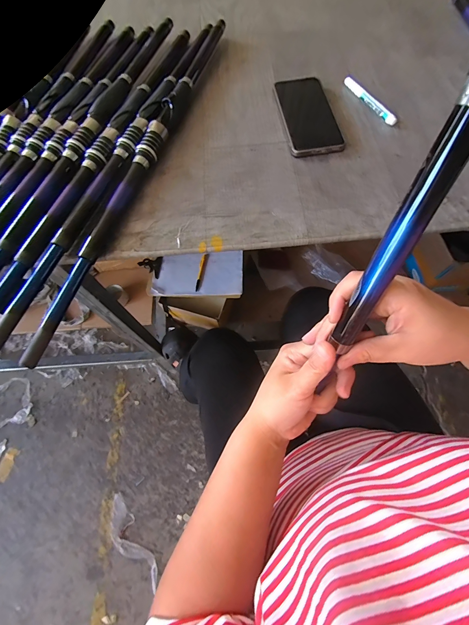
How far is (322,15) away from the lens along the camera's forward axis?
54.7 cm

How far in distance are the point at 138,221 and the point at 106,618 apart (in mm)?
1095

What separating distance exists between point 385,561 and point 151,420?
37.97 inches

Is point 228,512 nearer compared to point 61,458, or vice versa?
point 228,512

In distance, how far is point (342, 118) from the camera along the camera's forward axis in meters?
0.42

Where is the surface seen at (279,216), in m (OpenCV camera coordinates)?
(0.057, -0.122, 0.353)

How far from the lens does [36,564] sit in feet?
2.77

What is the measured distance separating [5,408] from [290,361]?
4.075 feet

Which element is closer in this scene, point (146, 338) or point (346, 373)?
point (346, 373)

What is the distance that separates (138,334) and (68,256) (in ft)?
1.24

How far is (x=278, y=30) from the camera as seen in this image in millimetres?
535

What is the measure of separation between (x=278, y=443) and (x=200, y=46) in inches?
25.44

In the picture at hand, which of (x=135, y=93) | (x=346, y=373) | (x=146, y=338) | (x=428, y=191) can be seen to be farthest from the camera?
(x=146, y=338)

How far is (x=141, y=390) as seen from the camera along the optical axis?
106.4cm

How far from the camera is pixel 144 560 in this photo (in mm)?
827

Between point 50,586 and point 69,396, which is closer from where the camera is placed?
point 50,586

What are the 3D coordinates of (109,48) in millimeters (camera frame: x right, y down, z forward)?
(-237, -499, 526)

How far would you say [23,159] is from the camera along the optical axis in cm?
39.1

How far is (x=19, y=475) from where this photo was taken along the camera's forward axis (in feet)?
3.10

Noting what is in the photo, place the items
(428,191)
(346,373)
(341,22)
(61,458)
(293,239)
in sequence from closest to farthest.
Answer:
(428,191) < (346,373) < (293,239) < (341,22) < (61,458)

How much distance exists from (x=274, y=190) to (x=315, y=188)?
0.06 m

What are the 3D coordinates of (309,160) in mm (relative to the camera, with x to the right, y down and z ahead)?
(105, -213, 389)

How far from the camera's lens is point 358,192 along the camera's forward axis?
1.182 ft
